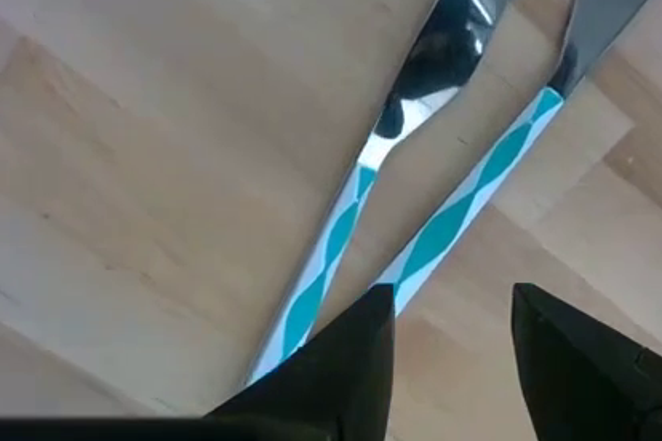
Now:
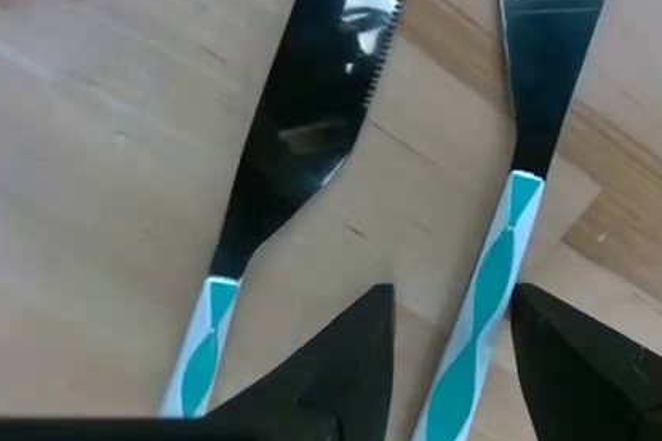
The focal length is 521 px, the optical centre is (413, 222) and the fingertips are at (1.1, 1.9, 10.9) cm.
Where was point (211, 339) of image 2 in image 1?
[354, 207]
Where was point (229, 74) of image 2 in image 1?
[391, 21]
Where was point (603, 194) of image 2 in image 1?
[635, 129]
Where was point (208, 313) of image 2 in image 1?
[356, 187]
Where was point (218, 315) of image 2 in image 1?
[362, 190]
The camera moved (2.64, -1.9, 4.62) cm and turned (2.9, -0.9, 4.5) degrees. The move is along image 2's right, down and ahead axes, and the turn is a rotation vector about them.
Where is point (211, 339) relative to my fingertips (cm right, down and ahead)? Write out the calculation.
In image 1: (354, 207)
Lens distortion: small
Without the rotation = (354, 207) rotated by (-2.9, 0.9, -4.5) degrees = (362, 238)
Shift in x = 362 − 211 = 151 px
Pixels from centre = 362 − 413 = -51 px
Depth = (focal length × move right − pixels from centre × move ahead) ÷ shift = (521 × 2.64 − (-51) × 4.62) ÷ 151 = (1375.44 − (-235.62)) ÷ 151 = 1611.06 ÷ 151 = 10.7 cm
Right of the camera = (x − centre x) × depth ÷ focal length = (211 − 413) × 10.7 ÷ 521 = -4.1 cm
Down from the camera = (y − centre y) × depth ÷ focal length = (339 − 222) × 10.7 ÷ 521 = 2.4 cm
From the fingertips = (right, down, depth) − fingertips = (-4.1, 2.4, 10.7) − (1.1, 1.9, 10.9) = (-5.2, 0.5, -0.2) cm
Between the fingers? no
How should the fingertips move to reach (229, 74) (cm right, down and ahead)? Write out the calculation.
In image 1: (391, 21)
Lens distortion: small
Without the rotation = (391, 21) rotated by (-2.9, 0.9, -4.5) degrees = (385, 53)
Shift in x = 385 − 229 = 156 px
Pixels from centre = 385 − 413 = -28 px
Depth = (focal length × move right − pixels from centre × move ahead) ÷ shift = (521 × 2.64 − (-28) × 4.62) ÷ 156 = (1375.44 − (-129.36)) ÷ 156 = 1504.8 ÷ 156 = 9.6 cm
Right of the camera = (x − centre x) × depth ÷ focal length = (229 − 413) × 9.6 ÷ 521 = -3.4 cm
Down from the camera = (y − centre y) × depth ÷ focal length = (74 − 222) × 9.6 ÷ 521 = -2.7 cm
From the fingertips = (right, down, depth) − fingertips = (-3.4, -2.7, 9.6) − (1.1, 1.9, 10.9) = (-4.5, -4.6, -1.3) cm
Between the fingers? no
